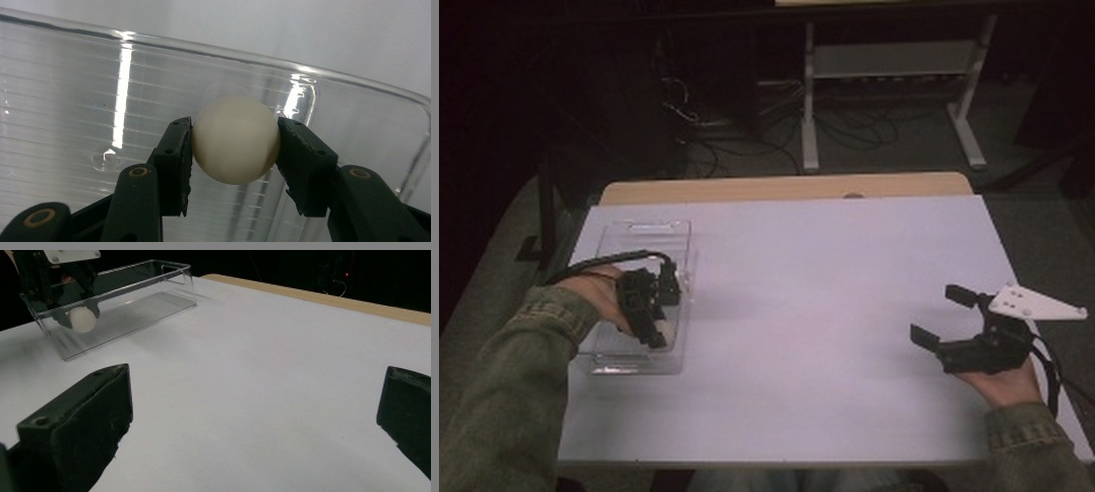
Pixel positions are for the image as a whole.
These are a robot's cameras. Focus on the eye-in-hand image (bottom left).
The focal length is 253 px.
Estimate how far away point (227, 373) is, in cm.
30.2
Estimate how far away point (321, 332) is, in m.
0.358
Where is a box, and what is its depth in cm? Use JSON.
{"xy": [140, 295], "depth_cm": 42.4}
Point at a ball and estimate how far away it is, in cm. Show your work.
Position in the image: (82, 319)
Edges: (80, 307), (86, 330)
Span in the image = sqrt((86 - 80)^2 + (330 - 307)^2) = 24 px
Actual span ≈ 3.7 cm
Distance = focal length * actual span / span in the image = 253 * 3.7 / 24 = 39.0 cm
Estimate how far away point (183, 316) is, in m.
0.465
